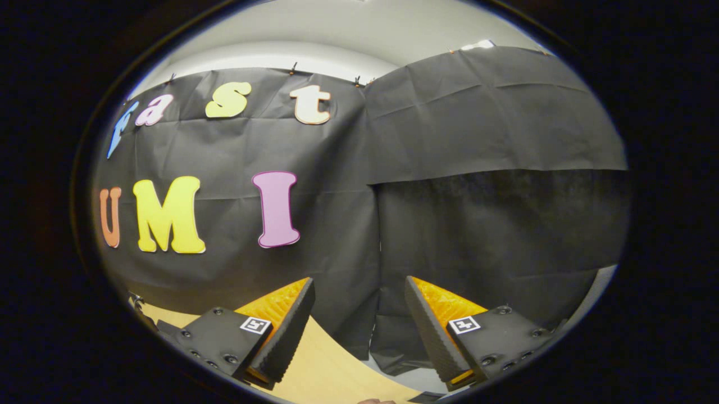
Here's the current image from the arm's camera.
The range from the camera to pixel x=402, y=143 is 77.3 cm.
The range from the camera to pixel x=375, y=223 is 101.3 cm.
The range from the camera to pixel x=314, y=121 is 82.4 cm.
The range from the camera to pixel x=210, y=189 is 56.9 cm.
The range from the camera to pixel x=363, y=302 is 100.9 cm.
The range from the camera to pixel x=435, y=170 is 65.1 cm.
